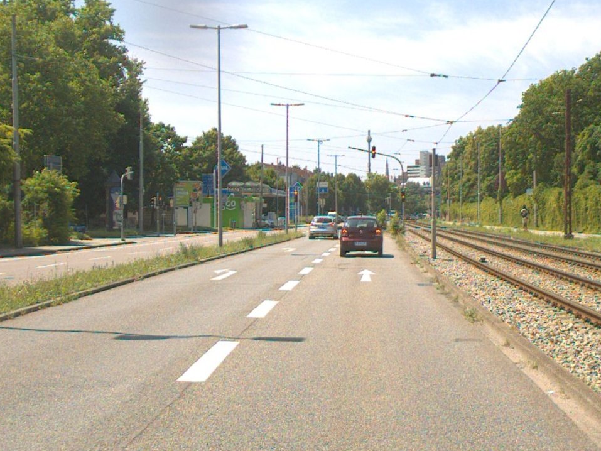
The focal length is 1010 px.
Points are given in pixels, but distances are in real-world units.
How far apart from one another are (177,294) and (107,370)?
8936mm

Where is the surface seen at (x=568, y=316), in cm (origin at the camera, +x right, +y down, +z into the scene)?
(382, 123, 1425)

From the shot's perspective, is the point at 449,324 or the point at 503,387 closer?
the point at 503,387

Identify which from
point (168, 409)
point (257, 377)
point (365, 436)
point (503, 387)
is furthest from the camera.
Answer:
point (257, 377)

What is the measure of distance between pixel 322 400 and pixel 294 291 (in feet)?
39.1

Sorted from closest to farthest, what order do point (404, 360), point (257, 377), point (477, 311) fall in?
point (257, 377), point (404, 360), point (477, 311)

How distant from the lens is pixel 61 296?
17.6 meters

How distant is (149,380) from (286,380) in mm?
1212

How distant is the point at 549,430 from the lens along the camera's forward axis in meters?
6.97

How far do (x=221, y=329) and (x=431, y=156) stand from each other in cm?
2263

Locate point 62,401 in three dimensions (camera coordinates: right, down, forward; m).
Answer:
(-1.91, 1.35, 8.33)

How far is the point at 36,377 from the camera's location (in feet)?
31.0

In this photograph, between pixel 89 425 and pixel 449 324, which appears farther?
pixel 449 324

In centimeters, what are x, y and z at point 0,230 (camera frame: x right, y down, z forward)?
(-1449, 24, 5011)

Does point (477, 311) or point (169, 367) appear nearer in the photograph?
point (169, 367)

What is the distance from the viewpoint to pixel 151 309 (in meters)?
16.0

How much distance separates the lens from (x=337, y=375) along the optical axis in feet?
30.6

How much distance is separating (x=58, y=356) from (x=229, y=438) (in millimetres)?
4408

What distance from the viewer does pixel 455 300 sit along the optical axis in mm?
17833

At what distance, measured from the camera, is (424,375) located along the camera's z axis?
9451 mm

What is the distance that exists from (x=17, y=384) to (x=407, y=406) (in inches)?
136

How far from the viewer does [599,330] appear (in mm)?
12283

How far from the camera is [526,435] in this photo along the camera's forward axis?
684 centimetres
